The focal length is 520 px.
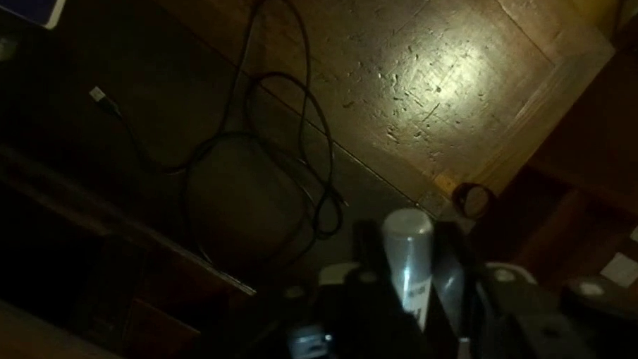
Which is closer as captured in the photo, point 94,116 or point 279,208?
point 94,116

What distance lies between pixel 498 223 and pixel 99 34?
1127 mm

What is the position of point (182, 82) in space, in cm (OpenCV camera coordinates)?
(-15.6, -11.1, 59.2)

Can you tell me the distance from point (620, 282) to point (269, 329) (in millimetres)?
1207

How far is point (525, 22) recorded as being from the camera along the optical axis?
675 millimetres

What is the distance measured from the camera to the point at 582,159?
1.296 m

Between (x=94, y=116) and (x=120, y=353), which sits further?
(x=94, y=116)

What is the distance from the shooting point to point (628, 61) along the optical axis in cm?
134.8

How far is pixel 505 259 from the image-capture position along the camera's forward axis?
128.0cm

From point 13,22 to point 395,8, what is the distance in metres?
0.417

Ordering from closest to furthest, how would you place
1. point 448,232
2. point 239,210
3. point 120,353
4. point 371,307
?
point 371,307
point 448,232
point 120,353
point 239,210

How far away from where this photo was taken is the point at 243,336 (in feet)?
0.340

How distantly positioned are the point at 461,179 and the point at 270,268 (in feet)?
0.944

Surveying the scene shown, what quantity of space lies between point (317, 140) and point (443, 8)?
0.223 meters

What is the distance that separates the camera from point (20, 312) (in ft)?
1.237

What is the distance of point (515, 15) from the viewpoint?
2.194 ft

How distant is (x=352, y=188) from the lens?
0.679 metres

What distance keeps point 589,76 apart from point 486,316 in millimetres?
709

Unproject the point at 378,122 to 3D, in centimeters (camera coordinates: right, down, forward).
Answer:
(7.6, -7.3, 66.2)

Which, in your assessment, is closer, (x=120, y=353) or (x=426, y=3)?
(x=120, y=353)

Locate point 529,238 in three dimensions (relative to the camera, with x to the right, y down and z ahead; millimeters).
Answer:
(506, 143, 1247)

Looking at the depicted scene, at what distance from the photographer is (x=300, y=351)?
0.383 feet

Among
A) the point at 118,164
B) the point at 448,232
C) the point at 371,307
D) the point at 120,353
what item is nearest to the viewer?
the point at 371,307
